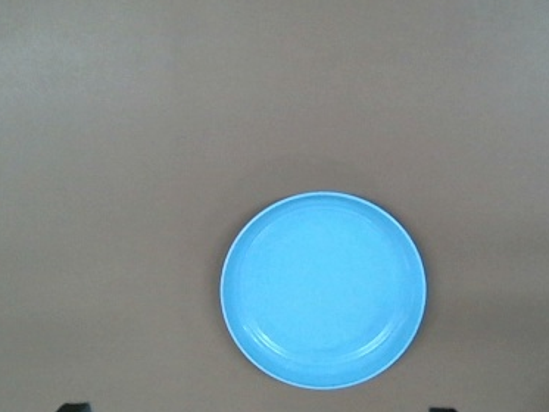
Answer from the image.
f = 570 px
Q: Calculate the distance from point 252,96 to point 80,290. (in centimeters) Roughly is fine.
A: Approx. 26 centimetres
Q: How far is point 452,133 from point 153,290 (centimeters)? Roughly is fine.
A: Approx. 33 centimetres
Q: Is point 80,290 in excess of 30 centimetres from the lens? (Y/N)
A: Y
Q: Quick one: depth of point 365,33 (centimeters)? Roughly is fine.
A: Approx. 53 centimetres
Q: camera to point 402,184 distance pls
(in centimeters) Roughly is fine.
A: Approx. 55 centimetres
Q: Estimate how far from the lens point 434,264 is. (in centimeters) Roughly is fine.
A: Approx. 56 centimetres
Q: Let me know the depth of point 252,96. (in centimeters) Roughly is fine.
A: Approx. 54 centimetres
